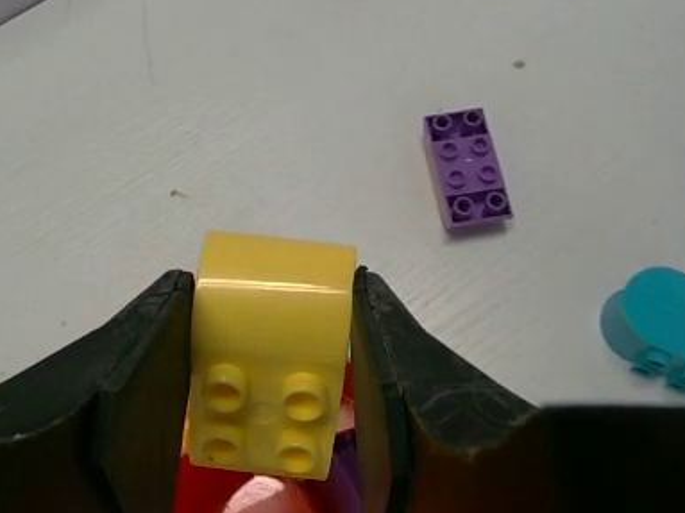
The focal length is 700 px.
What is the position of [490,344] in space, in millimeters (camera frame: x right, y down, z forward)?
(71, 42, 346)

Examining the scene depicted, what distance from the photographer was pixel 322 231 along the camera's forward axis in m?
0.367

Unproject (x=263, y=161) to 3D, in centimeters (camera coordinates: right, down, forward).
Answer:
(-4.3, -5.2, 38.1)

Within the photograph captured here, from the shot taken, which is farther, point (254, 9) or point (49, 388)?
point (254, 9)

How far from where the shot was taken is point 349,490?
22.4cm

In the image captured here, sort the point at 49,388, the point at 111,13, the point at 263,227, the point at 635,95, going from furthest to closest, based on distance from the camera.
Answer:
the point at 111,13 → the point at 635,95 → the point at 263,227 → the point at 49,388

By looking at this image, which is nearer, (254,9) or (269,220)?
(269,220)

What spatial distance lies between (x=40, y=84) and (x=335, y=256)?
12.93 inches

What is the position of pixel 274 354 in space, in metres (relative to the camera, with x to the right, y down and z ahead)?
(-0.014, 0.020, 0.142)

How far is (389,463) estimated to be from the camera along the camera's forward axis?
0.085 metres

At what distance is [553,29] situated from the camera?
40.9 centimetres

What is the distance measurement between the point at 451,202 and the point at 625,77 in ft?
0.440

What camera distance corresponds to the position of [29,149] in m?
0.386

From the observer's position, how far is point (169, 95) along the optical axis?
397 millimetres

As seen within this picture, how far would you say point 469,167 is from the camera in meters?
0.357

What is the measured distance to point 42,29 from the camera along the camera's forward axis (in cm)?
41.5

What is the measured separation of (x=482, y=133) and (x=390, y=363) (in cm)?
29.0

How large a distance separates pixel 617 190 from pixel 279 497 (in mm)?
251

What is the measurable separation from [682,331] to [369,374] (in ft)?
0.822

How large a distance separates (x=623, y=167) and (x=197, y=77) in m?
0.241

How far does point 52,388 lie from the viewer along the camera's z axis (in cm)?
8.3

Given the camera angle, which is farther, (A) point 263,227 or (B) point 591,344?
(A) point 263,227

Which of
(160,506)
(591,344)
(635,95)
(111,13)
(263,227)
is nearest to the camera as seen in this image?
(160,506)
